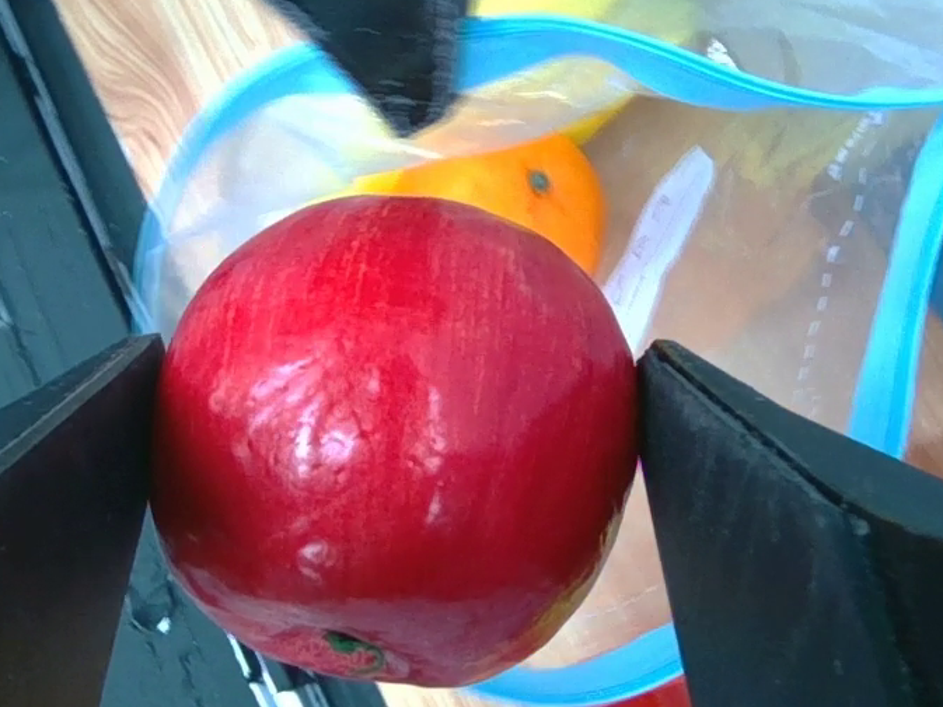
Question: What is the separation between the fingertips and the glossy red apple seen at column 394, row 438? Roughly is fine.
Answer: 4 centimeters

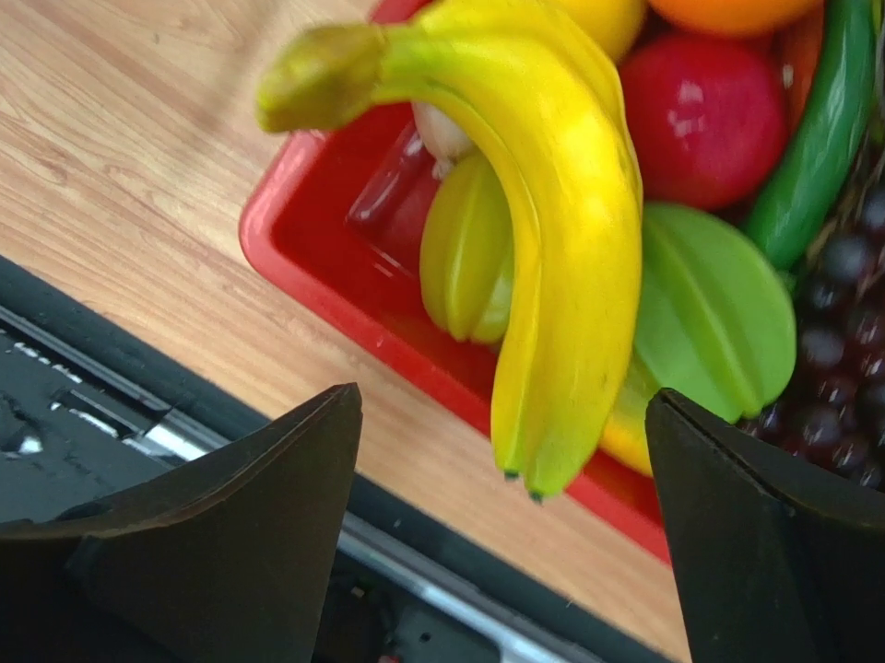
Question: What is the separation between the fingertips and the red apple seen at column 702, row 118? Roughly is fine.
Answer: 15 centimeters

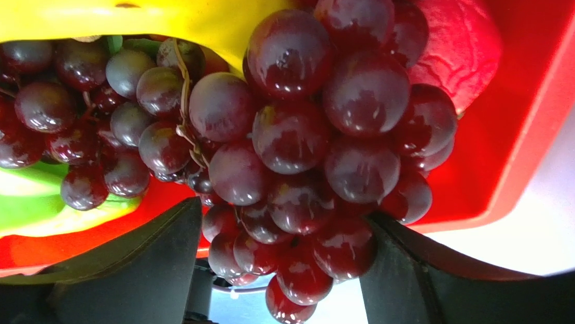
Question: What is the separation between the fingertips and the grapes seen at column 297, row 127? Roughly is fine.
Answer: 7 centimeters

